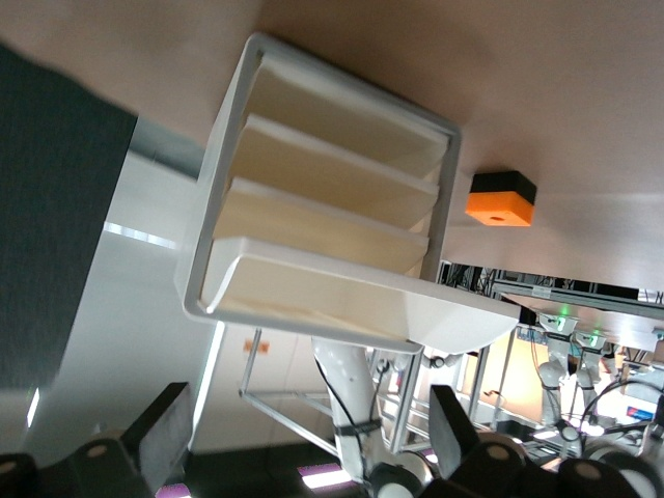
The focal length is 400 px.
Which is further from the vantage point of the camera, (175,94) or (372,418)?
(372,418)

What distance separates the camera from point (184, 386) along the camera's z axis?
0.143 meters

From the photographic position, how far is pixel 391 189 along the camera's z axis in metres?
0.509

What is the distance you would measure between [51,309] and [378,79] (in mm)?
2662

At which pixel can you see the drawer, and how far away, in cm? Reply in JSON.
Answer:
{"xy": [343, 305], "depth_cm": 45.4}

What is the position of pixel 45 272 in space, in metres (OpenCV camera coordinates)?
(-1.701, 0.111, 2.335)

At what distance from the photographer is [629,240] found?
0.764 metres

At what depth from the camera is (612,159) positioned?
1.601 feet

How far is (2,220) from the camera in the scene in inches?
84.09

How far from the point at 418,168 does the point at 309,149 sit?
164 mm

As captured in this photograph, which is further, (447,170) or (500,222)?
(500,222)

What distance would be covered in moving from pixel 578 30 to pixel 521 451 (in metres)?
0.332

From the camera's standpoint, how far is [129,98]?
2.276ft

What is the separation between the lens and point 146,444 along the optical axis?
4.55 inches

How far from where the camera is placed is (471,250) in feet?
4.078

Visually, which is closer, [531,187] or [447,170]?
[447,170]

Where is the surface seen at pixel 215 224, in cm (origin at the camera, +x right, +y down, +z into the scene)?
(-11.8, -2.8, 39.7)

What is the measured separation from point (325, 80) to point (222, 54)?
0.137m
